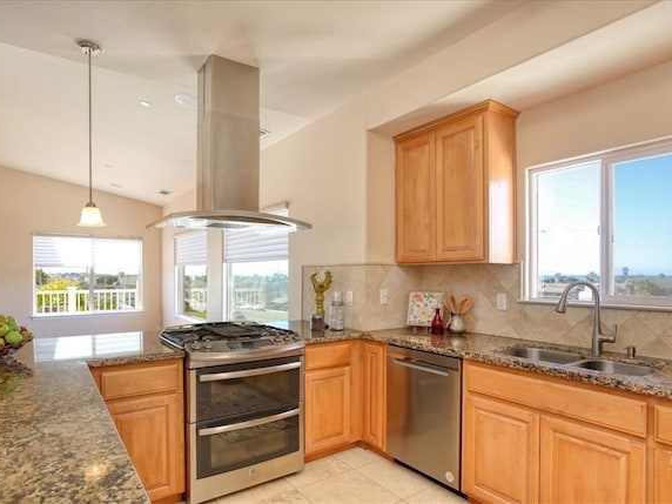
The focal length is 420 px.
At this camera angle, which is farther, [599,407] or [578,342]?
[578,342]

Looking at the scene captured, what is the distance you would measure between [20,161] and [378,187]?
18.6 ft

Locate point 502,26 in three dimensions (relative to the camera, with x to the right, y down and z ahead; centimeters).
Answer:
(88, -120, 224)

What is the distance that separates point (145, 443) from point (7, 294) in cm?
579

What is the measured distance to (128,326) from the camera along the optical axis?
7302mm

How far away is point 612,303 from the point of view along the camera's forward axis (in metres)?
2.39

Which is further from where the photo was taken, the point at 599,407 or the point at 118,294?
the point at 118,294

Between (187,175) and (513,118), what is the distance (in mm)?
4227

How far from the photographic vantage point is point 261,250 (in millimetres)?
4607

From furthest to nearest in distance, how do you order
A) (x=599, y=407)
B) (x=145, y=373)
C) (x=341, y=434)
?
(x=341, y=434), (x=145, y=373), (x=599, y=407)

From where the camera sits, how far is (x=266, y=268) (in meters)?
4.59

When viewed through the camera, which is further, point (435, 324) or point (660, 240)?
point (435, 324)

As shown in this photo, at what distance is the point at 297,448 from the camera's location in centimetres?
263

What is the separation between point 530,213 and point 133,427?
8.87ft

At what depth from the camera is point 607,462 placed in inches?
70.3

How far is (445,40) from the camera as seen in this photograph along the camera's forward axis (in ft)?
8.04

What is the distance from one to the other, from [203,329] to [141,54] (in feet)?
5.85

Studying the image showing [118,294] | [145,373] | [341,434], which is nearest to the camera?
[145,373]

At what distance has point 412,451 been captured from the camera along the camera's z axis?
2628mm

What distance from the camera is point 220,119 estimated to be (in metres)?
2.70

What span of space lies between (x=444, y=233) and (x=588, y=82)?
1.17m

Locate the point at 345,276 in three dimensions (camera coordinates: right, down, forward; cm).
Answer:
(8, 20, 332)

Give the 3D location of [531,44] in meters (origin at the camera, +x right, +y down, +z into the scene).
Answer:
(0.97, -1.04, 2.11)
